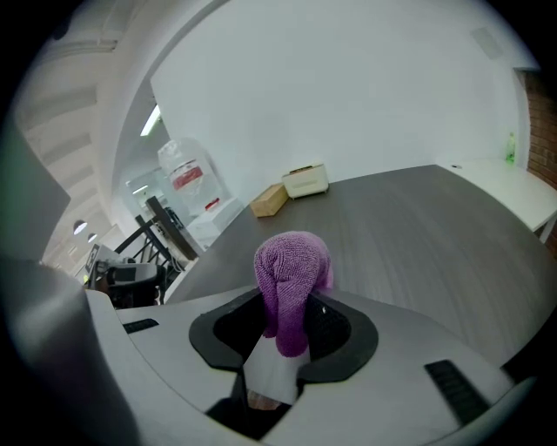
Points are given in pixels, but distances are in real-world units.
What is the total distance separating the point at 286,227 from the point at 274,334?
1.277ft

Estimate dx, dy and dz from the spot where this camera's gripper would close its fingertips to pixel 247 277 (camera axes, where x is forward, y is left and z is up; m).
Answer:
(0.228, 0.089, -0.101)

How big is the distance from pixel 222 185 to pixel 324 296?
930 millimetres

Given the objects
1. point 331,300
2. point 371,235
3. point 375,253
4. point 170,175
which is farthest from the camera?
point 170,175

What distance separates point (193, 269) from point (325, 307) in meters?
0.581

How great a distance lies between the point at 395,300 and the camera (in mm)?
156

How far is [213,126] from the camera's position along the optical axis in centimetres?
64.0

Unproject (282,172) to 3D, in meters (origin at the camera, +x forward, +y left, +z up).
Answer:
(0.714, 0.004, 0.275)

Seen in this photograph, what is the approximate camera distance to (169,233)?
61.20 inches

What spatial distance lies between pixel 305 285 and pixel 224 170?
2.950ft

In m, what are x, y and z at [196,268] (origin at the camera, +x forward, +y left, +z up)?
(0.465, 0.356, -0.197)

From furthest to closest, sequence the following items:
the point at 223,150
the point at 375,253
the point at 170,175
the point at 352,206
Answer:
1. the point at 223,150
2. the point at 170,175
3. the point at 352,206
4. the point at 375,253

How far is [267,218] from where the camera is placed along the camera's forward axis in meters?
0.602

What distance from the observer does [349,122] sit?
0.490 metres

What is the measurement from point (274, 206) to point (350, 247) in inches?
15.44

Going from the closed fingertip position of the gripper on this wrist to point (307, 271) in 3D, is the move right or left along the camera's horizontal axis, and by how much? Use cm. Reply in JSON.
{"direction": "right", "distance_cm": 2.4}

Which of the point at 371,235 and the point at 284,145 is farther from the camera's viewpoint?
the point at 284,145

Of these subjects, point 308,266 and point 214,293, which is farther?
point 214,293

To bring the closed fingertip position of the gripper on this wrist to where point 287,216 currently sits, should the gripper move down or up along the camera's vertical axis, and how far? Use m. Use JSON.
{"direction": "up", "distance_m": 0.071}

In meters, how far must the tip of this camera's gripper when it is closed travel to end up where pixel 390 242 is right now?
0.291

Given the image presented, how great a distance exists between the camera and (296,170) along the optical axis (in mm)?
579

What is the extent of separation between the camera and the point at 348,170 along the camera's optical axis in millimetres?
617

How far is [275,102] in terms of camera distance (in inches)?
20.25

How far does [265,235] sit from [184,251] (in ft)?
6.349

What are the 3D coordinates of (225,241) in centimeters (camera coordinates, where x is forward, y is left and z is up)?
(56.5, 26.0, -9.5)

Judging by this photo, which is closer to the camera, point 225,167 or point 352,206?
point 352,206

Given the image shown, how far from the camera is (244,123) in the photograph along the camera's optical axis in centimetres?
60.2
